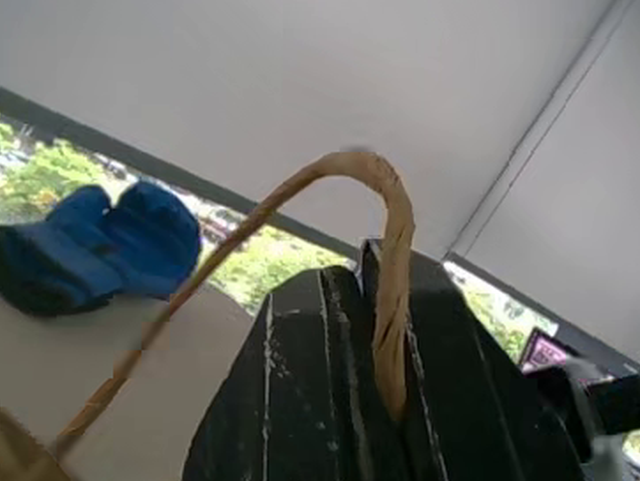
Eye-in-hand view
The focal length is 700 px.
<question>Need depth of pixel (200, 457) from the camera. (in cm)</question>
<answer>6.4 centimetres from the camera.</answer>
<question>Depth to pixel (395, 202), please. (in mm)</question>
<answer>Pixel (395, 202) sits about 78 millimetres away.</answer>
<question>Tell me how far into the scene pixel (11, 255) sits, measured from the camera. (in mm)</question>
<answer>Roughly 576 millimetres.</answer>
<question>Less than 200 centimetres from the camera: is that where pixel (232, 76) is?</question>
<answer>Yes.</answer>
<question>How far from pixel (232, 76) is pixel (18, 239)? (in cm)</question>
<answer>roughly 52.1 centimetres</answer>
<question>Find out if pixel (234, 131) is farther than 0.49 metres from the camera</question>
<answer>Yes.</answer>
